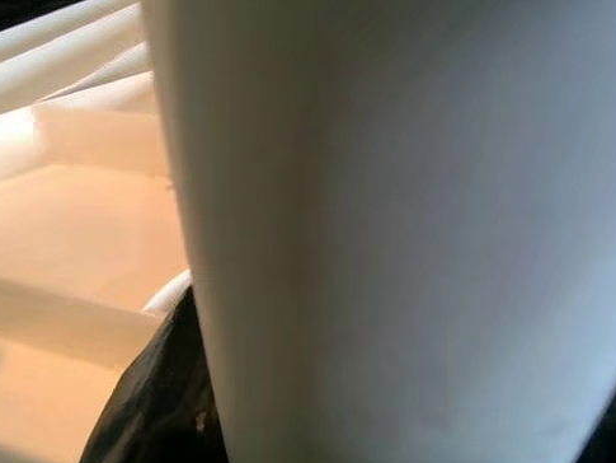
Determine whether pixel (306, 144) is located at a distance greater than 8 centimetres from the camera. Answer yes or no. No
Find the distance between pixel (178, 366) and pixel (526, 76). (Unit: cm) 5.1
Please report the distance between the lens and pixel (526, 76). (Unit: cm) 4.3
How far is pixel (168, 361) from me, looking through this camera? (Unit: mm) 65
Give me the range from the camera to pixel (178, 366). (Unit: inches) 2.5
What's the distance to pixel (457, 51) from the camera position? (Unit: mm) 42
